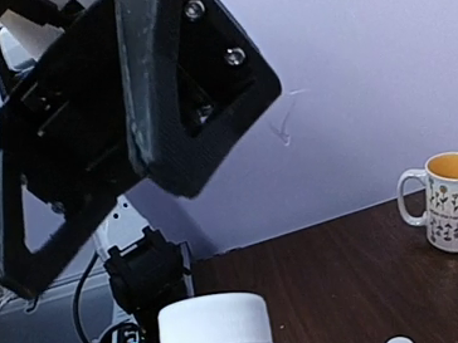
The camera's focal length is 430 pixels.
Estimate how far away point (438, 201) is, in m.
0.516
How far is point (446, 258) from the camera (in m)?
0.542
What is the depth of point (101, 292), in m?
0.689
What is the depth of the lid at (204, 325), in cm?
9.5
